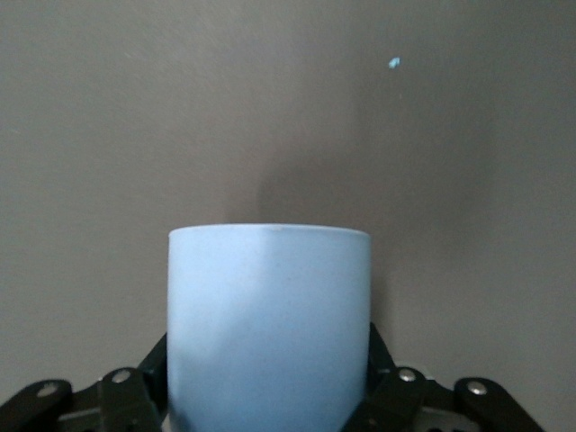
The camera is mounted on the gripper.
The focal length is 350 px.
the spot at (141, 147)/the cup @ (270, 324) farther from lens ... spot at (141, 147)
